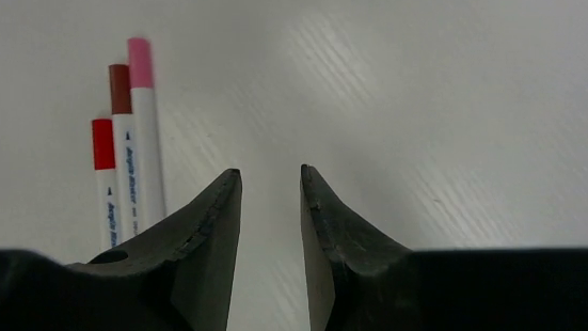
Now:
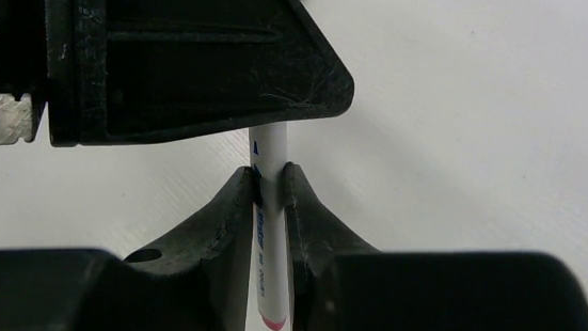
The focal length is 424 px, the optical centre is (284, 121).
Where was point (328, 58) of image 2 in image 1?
moved
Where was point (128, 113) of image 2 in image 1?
moved
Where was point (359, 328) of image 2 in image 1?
on the gripper
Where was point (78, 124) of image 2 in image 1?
moved
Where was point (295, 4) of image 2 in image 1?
moved
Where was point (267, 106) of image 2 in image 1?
moved
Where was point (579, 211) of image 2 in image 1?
out of view
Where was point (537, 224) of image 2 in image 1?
out of view
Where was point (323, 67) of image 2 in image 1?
moved
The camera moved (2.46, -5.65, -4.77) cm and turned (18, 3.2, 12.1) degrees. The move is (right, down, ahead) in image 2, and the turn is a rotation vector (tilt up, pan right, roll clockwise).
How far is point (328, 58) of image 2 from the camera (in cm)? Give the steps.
Match in image 1: it moved, so can't triangulate
Depth ~ 12.3 cm
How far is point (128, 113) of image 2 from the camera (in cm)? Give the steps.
Match in image 1: it moved, so can't triangulate
Depth ~ 9.7 cm
